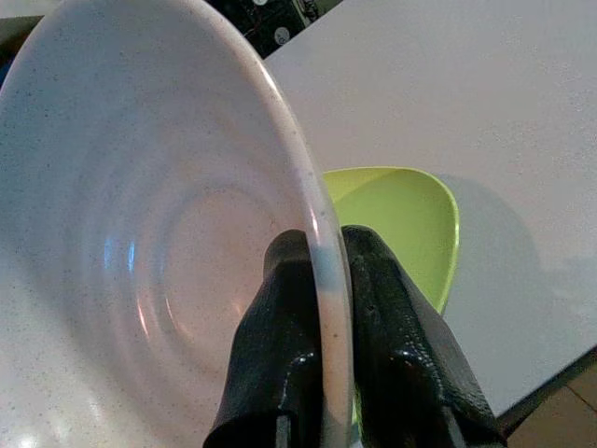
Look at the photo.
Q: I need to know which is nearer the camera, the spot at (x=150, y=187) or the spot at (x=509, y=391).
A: The spot at (x=150, y=187).
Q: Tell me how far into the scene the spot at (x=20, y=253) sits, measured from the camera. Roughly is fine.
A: Around 143mm.
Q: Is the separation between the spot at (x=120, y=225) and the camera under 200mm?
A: Yes.
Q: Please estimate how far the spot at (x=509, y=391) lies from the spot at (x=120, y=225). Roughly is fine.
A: Around 180mm.
